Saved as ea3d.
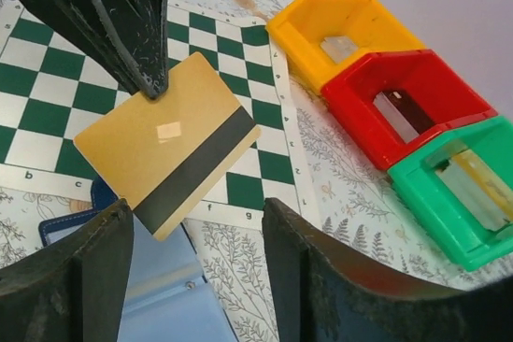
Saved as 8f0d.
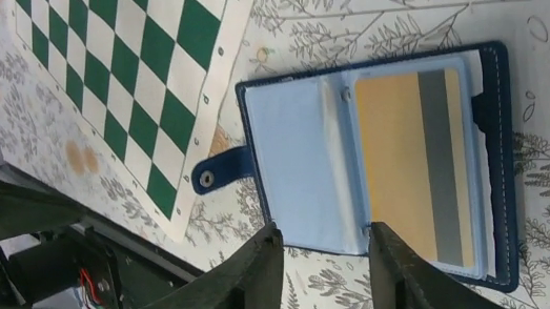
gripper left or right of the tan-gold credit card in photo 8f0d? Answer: Left
